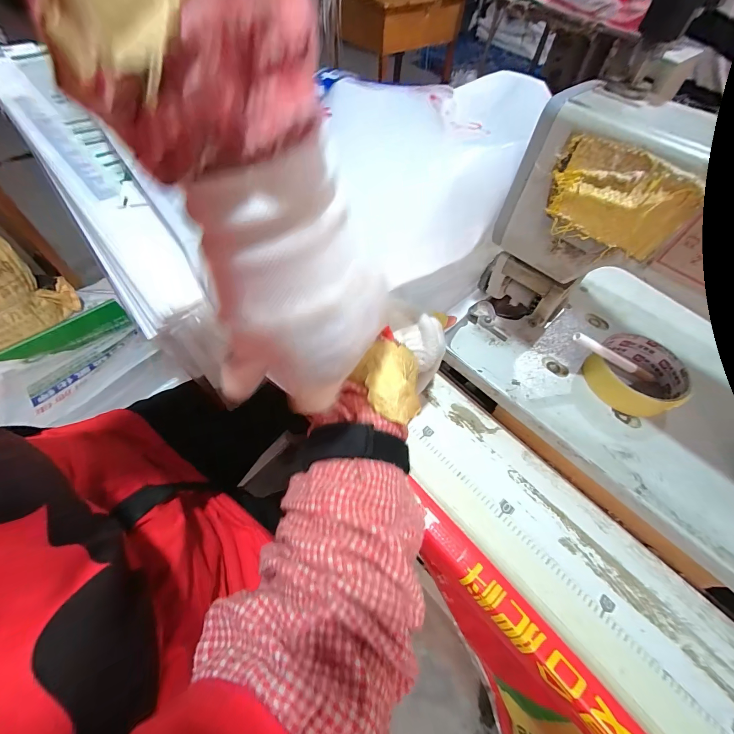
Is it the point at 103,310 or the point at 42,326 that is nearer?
the point at 42,326

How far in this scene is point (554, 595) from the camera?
27.6 centimetres

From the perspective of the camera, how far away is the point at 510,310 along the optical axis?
15.52 inches

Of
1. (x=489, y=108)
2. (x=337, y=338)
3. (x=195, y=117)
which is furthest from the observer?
(x=489, y=108)

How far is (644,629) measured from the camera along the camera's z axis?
10.57 inches

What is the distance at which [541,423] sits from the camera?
1.021 feet

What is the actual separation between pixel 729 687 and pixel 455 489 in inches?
9.34

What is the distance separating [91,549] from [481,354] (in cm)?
34.0

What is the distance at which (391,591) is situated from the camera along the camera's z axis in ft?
0.518

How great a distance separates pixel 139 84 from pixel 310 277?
0.213ft

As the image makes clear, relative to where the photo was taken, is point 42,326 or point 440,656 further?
point 42,326

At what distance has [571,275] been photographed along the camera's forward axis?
0.281 metres

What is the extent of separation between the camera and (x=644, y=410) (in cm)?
31.3

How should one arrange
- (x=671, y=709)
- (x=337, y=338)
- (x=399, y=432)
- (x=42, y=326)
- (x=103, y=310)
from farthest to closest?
1. (x=103, y=310)
2. (x=42, y=326)
3. (x=671, y=709)
4. (x=399, y=432)
5. (x=337, y=338)

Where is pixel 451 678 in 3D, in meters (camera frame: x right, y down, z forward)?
(0.216, 0.799, 0.850)

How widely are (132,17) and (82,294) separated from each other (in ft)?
4.830

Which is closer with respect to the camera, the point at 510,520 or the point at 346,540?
the point at 346,540

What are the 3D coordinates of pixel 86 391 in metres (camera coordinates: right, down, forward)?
(-0.590, 0.052, 0.698)

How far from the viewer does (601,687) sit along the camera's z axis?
0.244 m

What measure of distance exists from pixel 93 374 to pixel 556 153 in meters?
0.913

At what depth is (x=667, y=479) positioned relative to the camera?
0.933 feet

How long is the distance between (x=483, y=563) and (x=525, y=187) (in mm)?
315

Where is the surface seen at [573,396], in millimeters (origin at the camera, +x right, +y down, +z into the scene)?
(205, 30, 330)
